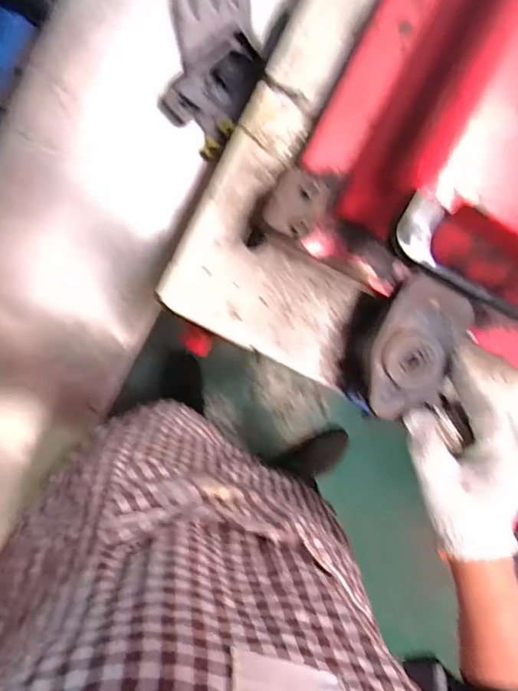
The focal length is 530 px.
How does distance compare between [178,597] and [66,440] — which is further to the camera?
[66,440]

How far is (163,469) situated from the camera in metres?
0.51

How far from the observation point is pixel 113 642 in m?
0.25

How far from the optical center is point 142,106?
595 millimetres

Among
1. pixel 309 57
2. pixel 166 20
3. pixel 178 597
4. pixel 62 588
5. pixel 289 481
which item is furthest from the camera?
pixel 289 481

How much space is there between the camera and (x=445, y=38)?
1.273ft

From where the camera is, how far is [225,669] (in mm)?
243

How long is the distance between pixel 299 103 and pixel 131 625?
0.41 metres

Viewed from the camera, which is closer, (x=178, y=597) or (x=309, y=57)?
(x=178, y=597)

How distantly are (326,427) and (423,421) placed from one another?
41.09 inches

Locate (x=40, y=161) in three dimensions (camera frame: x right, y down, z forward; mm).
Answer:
(-241, -203, 587)

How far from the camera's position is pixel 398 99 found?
411 millimetres

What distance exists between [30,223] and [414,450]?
1.574ft

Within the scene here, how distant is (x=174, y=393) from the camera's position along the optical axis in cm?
133.4

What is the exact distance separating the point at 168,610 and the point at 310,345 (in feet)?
0.86

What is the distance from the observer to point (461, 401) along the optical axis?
0.41 metres

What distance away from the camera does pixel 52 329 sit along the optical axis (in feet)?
2.06

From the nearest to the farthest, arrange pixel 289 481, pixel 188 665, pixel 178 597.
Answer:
pixel 188 665 < pixel 178 597 < pixel 289 481

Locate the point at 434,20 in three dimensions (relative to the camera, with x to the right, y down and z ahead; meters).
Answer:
(0.136, -0.251, 0.410)

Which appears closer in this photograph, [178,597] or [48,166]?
[178,597]

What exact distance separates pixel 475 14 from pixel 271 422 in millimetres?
1155

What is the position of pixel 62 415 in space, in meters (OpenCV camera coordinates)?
(-0.232, 0.083, 0.628)

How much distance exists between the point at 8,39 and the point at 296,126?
0.36 meters
